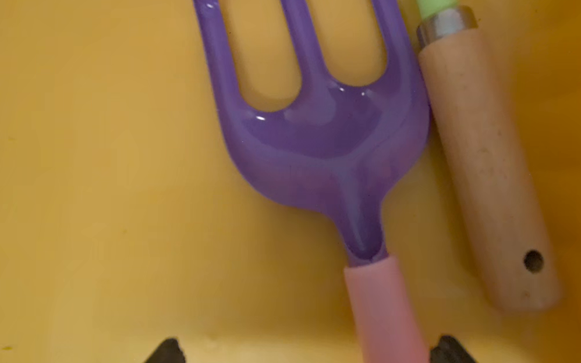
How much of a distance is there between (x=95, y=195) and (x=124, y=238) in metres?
0.018

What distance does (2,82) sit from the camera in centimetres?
14.6

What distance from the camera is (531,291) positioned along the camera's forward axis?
11.4 centimetres

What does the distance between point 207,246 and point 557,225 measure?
115mm

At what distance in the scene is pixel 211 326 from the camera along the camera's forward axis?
0.455ft

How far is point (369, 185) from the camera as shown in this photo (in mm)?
122

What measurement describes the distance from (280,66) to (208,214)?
0.181 ft

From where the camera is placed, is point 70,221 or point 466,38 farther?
point 70,221

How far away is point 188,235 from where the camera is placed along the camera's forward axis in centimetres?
14.0

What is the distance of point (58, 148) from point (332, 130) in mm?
97

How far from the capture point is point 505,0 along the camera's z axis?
0.428ft

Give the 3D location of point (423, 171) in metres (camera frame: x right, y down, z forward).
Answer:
(0.047, -0.004, 0.135)

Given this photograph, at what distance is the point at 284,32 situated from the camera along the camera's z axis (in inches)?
5.45

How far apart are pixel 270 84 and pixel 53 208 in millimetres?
86

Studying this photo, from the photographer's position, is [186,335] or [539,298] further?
[186,335]

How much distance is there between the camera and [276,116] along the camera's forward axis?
13.2 centimetres

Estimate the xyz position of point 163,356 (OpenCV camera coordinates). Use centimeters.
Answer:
(-2.8, 3.6, 9.3)

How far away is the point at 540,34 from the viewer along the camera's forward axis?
0.124 m

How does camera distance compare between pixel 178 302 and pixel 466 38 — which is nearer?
pixel 466 38

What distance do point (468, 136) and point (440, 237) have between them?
0.035 meters

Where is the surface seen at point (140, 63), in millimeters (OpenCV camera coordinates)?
(-54, -41, 142)
